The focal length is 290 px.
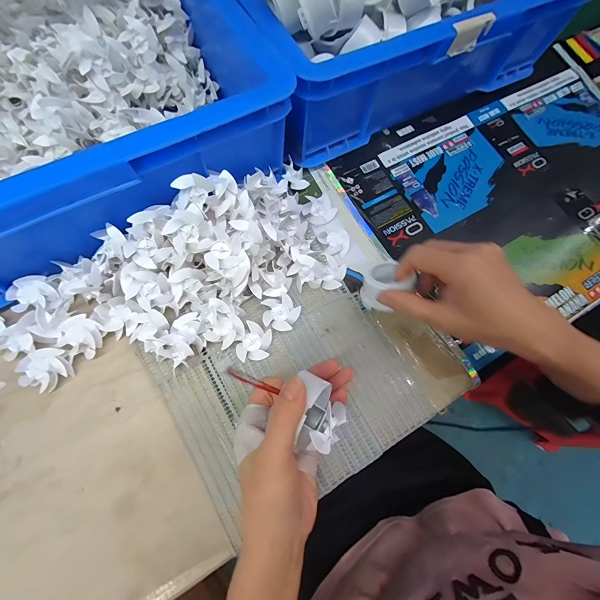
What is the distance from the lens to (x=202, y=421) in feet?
0.92

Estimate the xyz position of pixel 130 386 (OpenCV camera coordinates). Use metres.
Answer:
(-0.165, 0.084, 0.284)

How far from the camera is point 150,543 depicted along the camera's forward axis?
0.803 ft

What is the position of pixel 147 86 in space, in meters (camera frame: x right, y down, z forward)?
(-0.174, -0.243, 0.333)

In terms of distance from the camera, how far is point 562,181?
15.28 inches

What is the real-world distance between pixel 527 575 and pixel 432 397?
0.438ft

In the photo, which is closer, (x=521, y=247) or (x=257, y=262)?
(x=257, y=262)

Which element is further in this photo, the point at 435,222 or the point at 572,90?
the point at 572,90

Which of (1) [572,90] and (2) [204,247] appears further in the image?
(1) [572,90]

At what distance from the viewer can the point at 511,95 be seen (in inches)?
17.15

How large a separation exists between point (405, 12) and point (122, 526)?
536mm

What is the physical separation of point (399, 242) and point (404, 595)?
0.33 metres

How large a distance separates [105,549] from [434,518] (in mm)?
346

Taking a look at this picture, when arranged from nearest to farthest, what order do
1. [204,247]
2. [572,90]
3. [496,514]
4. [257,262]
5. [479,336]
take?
[479,336]
[204,247]
[257,262]
[496,514]
[572,90]

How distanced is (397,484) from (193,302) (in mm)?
397

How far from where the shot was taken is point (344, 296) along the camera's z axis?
32.7cm

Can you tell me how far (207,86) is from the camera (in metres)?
0.36

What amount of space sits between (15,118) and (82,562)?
42.6cm

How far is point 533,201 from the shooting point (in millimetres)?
382

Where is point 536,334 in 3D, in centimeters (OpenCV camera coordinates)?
(17.1, 2.5, 21.2)

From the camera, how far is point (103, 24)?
316 mm

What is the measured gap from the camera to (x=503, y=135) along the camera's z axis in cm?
40.7

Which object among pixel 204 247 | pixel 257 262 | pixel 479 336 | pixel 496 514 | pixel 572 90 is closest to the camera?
pixel 479 336
